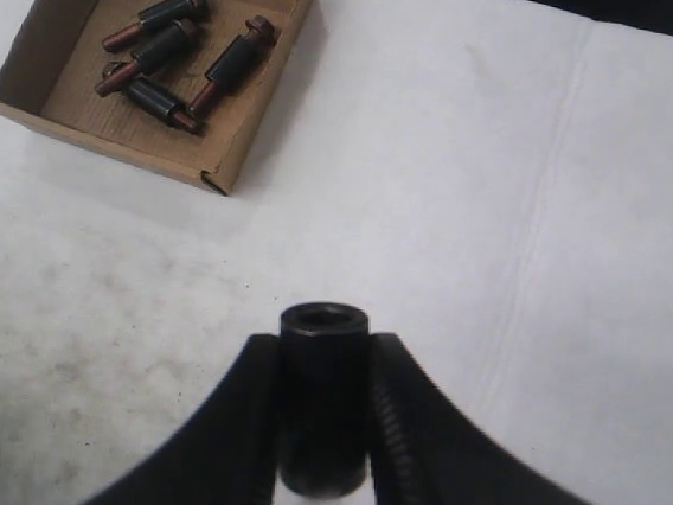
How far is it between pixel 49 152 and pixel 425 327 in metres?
0.26

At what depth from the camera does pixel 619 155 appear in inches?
12.41

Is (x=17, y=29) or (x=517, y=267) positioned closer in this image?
(x=517, y=267)

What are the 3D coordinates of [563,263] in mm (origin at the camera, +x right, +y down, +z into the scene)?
(119, 6, 309)

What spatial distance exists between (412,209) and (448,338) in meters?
0.07

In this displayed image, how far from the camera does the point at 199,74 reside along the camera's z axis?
36.4 cm

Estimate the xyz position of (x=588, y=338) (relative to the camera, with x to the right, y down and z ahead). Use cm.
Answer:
(12.7, 4.3, 30.0)

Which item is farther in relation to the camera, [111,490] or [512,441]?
[512,441]

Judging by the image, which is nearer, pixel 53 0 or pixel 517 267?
pixel 517 267

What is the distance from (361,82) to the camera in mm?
347

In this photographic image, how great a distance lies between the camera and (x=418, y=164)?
33.2cm

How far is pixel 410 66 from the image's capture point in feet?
1.13

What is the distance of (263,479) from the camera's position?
9.1 centimetres

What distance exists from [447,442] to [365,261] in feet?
0.81

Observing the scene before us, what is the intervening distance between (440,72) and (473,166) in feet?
0.20

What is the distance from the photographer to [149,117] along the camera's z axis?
36.4 cm

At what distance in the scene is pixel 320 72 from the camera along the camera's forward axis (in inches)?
13.89

